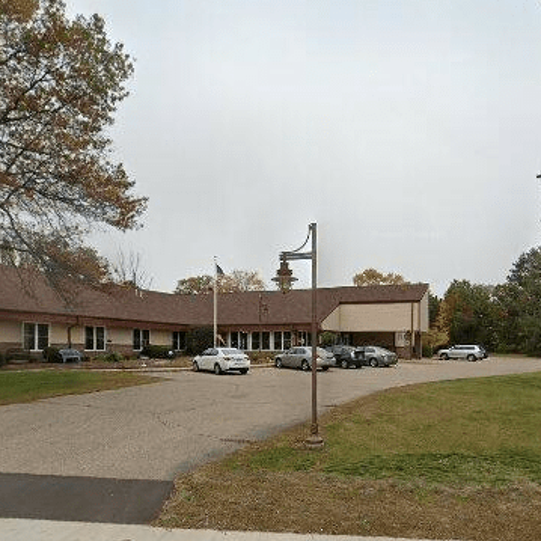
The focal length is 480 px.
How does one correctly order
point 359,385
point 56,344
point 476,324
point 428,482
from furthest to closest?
point 476,324
point 56,344
point 359,385
point 428,482

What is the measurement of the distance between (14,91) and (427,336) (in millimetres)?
40994

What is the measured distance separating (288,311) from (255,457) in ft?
109

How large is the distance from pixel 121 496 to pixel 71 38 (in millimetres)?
14616

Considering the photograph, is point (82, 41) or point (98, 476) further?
point (82, 41)

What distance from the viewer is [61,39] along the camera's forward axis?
53.6ft

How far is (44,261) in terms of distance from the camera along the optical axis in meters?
16.1

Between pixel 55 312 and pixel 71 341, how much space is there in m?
2.42

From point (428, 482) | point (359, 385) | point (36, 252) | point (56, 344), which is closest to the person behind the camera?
point (428, 482)

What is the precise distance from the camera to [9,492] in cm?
647

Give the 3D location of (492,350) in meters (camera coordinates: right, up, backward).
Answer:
(27.64, -10.02, -56.21)

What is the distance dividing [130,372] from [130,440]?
15.4 m

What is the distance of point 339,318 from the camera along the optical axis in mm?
42554

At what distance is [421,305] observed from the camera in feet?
142

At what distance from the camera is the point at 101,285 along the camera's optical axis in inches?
700

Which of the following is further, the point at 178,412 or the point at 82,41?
the point at 82,41

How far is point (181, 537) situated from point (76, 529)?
121cm

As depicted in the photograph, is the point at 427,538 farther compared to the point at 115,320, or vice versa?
the point at 115,320

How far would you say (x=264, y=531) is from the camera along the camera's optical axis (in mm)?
4882

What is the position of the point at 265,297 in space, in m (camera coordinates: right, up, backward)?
(-0.21, -2.79, -44.16)

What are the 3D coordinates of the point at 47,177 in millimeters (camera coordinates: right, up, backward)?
(-6755, 2655, -16627)

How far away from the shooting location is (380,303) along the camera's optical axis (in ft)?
138

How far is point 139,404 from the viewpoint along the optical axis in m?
14.0
